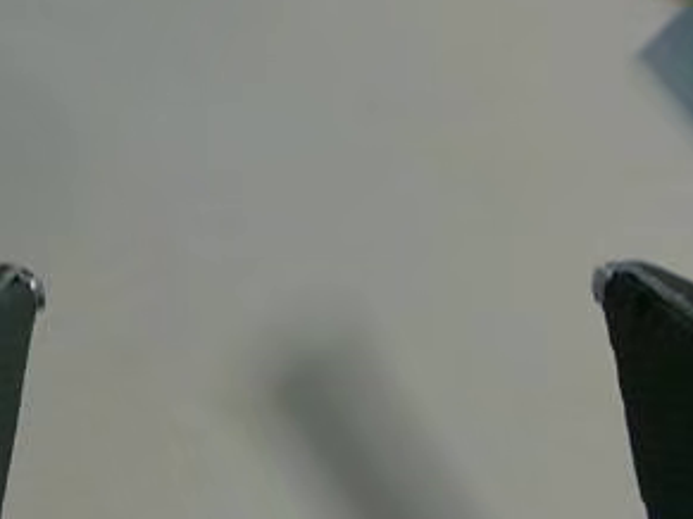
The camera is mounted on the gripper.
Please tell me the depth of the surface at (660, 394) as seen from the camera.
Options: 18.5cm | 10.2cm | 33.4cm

10.2cm

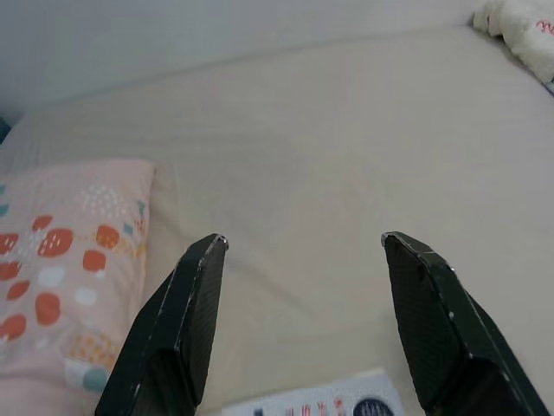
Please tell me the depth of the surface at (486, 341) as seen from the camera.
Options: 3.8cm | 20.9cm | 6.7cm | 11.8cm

6.7cm

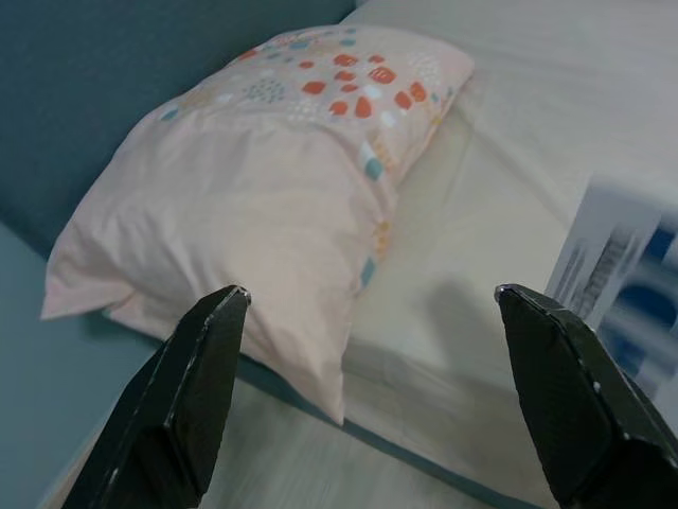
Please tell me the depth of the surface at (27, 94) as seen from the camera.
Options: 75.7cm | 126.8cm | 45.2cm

45.2cm

